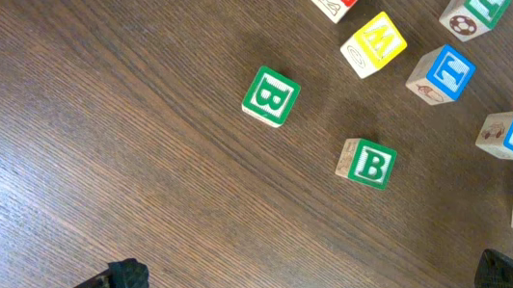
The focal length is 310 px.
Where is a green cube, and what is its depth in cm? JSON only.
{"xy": [273, 92], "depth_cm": 20.6}
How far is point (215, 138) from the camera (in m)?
0.23
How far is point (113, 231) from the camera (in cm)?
22.3
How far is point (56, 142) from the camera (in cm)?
21.3
